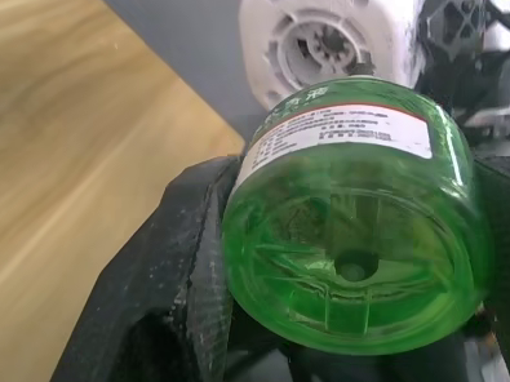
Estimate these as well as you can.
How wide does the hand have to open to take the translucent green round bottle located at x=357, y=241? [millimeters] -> Best guess: 40 millimeters.
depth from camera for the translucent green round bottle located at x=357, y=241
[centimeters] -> About 8.1 centimeters.
